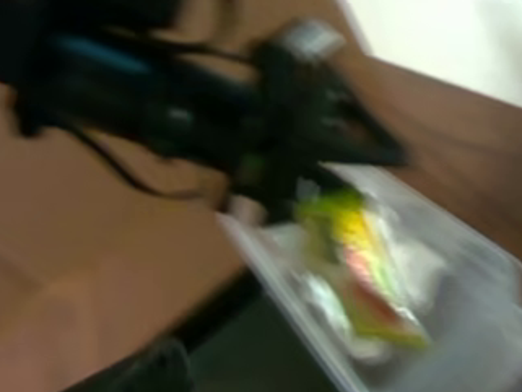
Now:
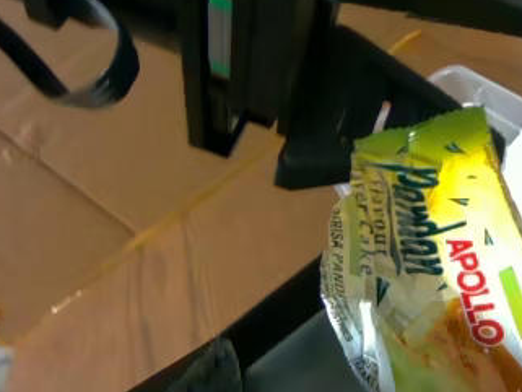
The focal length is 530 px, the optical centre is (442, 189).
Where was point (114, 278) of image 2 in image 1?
[21, 327]
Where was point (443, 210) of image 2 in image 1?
moved
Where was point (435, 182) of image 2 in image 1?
moved
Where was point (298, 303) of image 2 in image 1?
[199, 323]
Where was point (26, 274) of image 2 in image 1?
out of view
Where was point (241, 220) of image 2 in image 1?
[147, 265]
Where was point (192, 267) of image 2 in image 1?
[102, 309]
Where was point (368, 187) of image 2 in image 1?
moved
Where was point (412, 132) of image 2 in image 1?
moved
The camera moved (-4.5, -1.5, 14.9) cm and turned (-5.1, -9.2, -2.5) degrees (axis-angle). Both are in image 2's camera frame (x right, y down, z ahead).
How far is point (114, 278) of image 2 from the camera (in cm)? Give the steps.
In image 1: (21, 327)
Lens distortion: too large to triangulate
Depth by eye ≈ 66.4 cm
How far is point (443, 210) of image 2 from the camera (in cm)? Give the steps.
In image 1: it moved, so can't triangulate
Depth by eye ≈ 14.0 cm
